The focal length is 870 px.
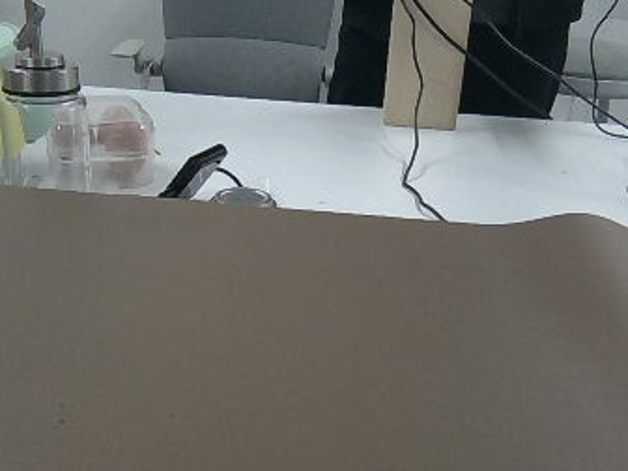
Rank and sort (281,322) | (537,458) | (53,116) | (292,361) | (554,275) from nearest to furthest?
1. (537,458)
2. (292,361)
3. (281,322)
4. (554,275)
5. (53,116)

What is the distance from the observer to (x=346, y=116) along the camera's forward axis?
115.7 cm

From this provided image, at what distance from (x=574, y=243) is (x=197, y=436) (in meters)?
0.280

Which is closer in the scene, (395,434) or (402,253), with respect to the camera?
(395,434)

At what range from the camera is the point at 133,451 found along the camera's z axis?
0.312m

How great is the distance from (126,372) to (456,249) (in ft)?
0.720

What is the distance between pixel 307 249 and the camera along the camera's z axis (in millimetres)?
489

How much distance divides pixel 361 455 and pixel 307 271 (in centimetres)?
15.9

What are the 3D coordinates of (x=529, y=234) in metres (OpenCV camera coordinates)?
(0.129, 0.000, 0.523)

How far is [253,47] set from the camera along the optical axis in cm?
219.3

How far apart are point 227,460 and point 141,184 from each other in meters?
0.589

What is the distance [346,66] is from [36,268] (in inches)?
42.95

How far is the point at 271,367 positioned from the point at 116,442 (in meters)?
0.080

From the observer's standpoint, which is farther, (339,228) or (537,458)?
(339,228)

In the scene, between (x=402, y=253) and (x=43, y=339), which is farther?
(x=402, y=253)

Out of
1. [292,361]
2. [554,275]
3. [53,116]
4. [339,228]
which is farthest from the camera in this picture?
[53,116]

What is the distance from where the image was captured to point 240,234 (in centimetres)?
50.3

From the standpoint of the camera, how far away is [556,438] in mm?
336

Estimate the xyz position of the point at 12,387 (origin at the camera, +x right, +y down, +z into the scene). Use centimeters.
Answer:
(-12.1, 6.1, 34.5)

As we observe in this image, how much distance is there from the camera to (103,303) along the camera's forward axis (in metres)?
0.415

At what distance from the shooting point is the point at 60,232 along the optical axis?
1.605ft

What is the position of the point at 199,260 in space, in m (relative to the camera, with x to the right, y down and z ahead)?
(-0.062, 0.014, 0.467)

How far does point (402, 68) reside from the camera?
3.611ft
